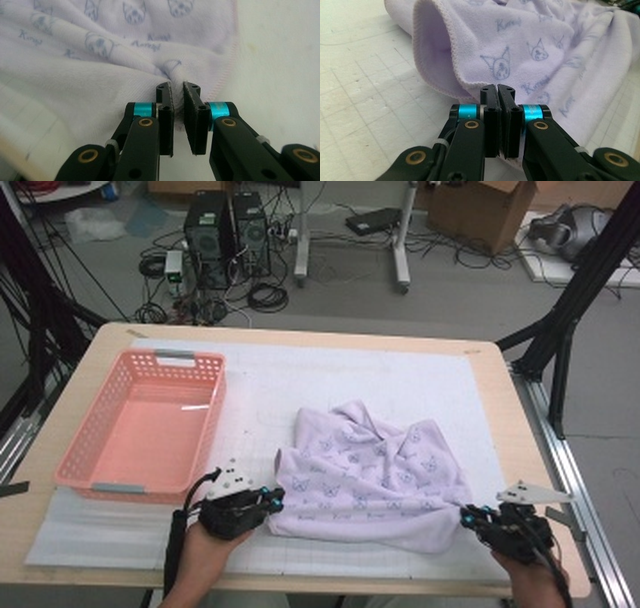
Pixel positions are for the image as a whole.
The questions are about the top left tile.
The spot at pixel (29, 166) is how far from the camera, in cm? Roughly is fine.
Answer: 13cm
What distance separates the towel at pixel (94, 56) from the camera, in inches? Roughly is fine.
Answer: 6in
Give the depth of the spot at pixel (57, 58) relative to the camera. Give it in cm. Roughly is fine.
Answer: 16cm
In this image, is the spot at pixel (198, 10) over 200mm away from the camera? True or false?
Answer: False
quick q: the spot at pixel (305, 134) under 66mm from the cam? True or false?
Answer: False
